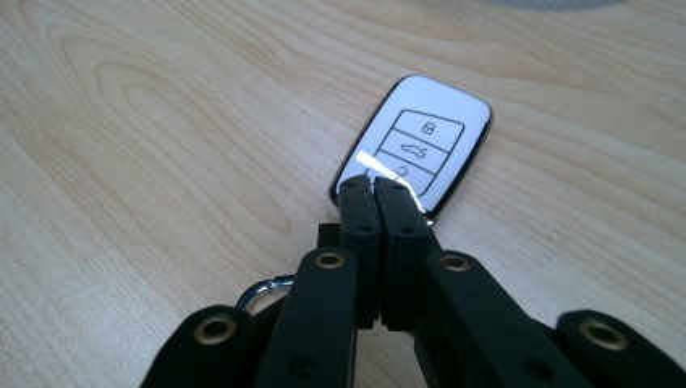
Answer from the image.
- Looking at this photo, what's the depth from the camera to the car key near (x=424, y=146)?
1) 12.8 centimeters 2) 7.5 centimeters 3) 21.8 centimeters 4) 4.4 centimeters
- 1)
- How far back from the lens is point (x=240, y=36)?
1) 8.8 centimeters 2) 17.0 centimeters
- 2)
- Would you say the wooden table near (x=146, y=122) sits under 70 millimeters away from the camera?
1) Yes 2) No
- 2)
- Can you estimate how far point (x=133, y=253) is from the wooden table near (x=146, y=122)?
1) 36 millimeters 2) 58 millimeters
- 2)
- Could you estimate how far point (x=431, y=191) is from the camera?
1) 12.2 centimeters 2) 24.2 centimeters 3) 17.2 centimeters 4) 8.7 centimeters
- 1)
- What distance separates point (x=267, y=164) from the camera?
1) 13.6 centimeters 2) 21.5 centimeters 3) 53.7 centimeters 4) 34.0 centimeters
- 1)
